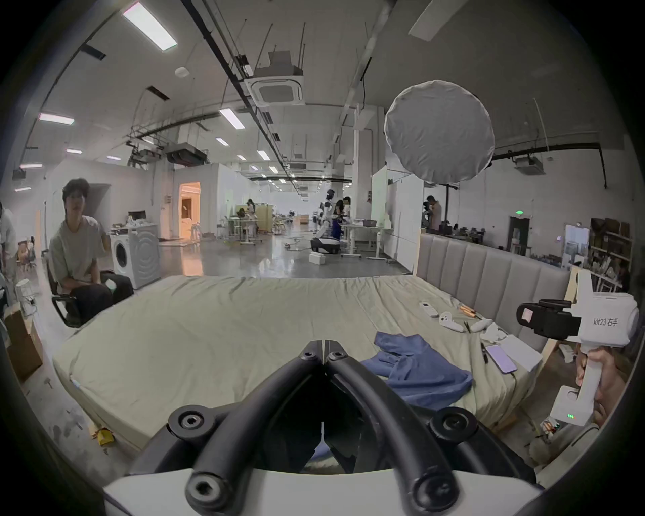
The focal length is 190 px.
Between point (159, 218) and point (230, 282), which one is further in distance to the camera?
point (159, 218)

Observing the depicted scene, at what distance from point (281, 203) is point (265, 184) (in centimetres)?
101.2

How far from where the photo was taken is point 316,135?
6.33 metres

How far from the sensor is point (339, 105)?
4.91 metres

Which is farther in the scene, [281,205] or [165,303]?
[281,205]

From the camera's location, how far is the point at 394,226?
388.3 cm

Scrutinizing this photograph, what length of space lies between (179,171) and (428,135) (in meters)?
7.84

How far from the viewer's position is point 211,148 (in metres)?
5.57

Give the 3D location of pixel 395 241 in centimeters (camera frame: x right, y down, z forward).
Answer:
(154.1, -37.2, 386.6)

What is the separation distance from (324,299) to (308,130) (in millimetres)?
7283

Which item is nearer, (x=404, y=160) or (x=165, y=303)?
(x=165, y=303)

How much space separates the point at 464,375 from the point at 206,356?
794 millimetres

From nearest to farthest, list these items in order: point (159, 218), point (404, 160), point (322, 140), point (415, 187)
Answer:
1. point (404, 160)
2. point (415, 187)
3. point (159, 218)
4. point (322, 140)

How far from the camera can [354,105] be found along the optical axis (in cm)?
462.8

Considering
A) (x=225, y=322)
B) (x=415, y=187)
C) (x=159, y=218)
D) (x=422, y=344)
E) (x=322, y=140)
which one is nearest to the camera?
(x=422, y=344)

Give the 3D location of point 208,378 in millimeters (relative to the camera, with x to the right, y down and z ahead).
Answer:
(-317, 332, 403)

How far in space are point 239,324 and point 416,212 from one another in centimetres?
305.9

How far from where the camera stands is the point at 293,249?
15.870ft

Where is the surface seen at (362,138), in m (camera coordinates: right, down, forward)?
(1.286, -3.930, 5.380)

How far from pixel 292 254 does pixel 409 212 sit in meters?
2.65

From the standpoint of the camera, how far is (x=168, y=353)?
1.465 ft

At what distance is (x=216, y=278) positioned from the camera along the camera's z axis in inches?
46.32

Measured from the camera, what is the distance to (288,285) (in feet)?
3.79
